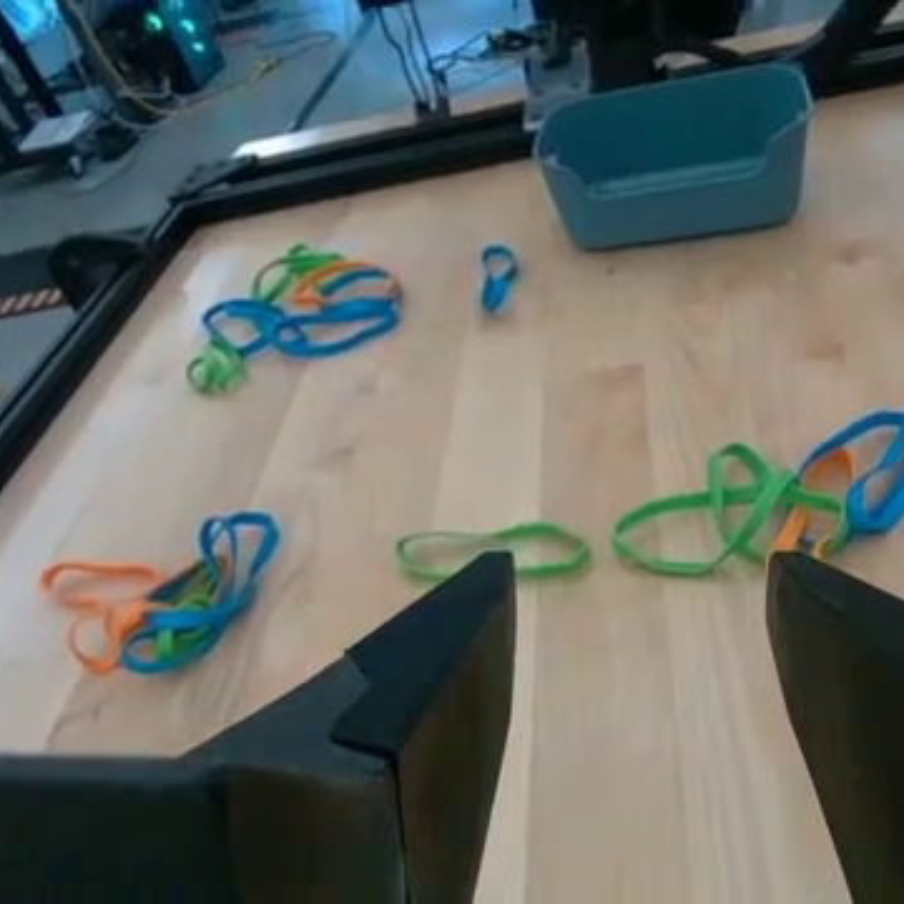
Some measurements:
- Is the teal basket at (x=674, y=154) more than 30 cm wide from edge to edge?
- no
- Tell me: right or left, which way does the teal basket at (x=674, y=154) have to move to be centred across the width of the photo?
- left
